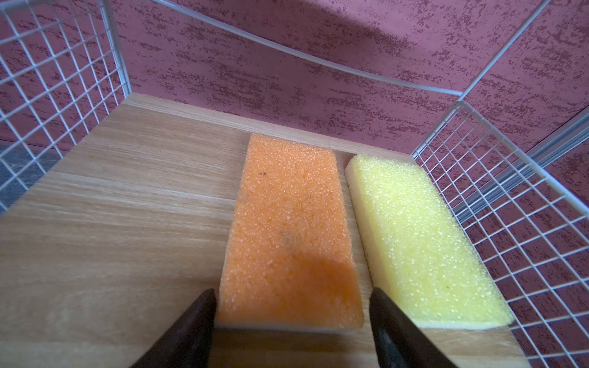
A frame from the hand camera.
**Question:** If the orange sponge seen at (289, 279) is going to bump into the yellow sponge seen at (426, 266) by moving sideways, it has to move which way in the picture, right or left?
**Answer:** right

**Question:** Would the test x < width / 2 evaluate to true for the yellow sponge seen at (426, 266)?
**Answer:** no

